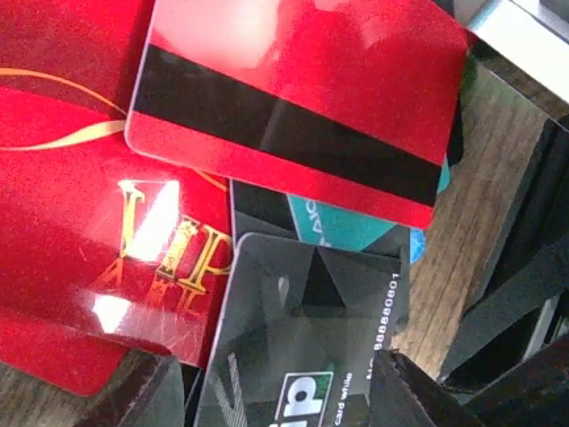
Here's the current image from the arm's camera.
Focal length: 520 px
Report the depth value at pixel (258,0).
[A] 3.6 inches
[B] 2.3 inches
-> A
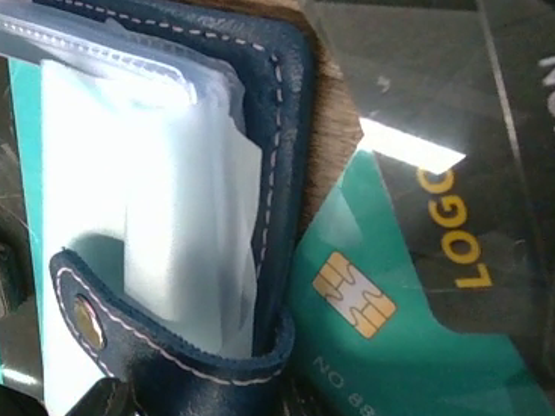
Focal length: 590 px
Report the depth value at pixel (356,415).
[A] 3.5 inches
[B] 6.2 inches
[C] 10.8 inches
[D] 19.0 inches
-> A
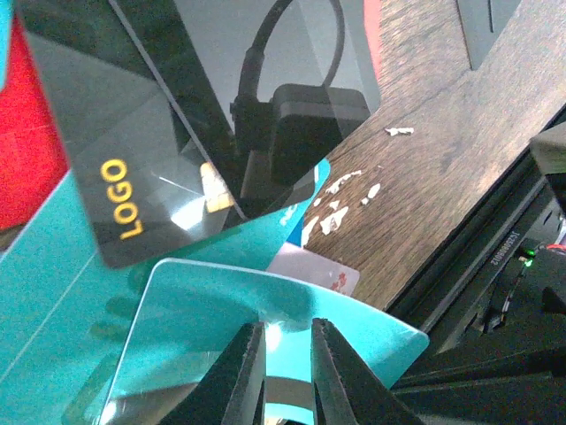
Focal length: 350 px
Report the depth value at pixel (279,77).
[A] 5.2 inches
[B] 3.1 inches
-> B
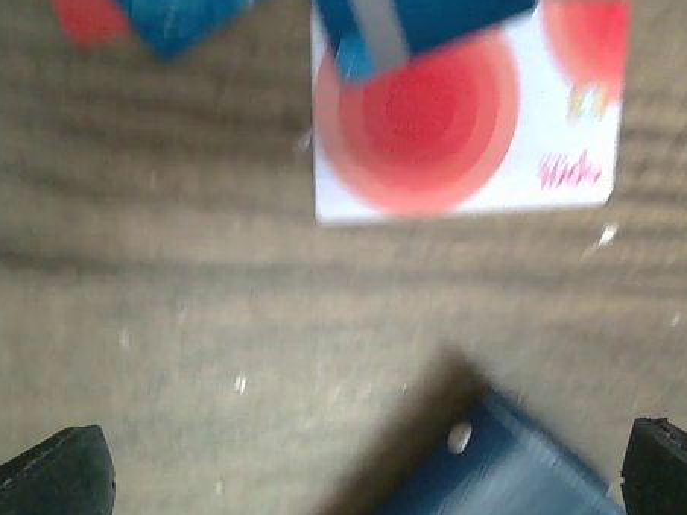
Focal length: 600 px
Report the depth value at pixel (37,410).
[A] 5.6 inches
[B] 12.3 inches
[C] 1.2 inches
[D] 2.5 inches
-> A
